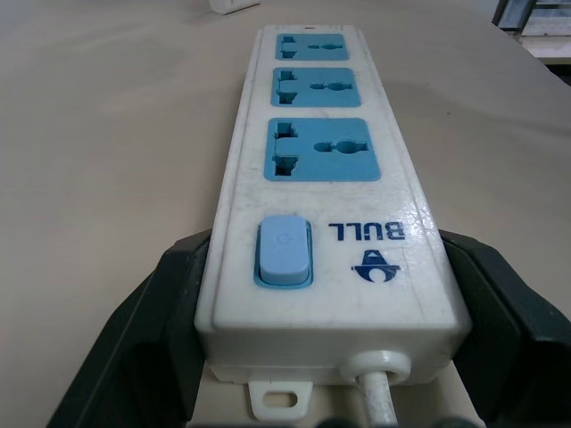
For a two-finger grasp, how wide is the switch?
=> approximately 1 centimeter
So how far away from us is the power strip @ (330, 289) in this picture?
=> approximately 7 centimeters
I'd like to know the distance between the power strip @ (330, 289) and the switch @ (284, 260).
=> approximately 1 centimeter
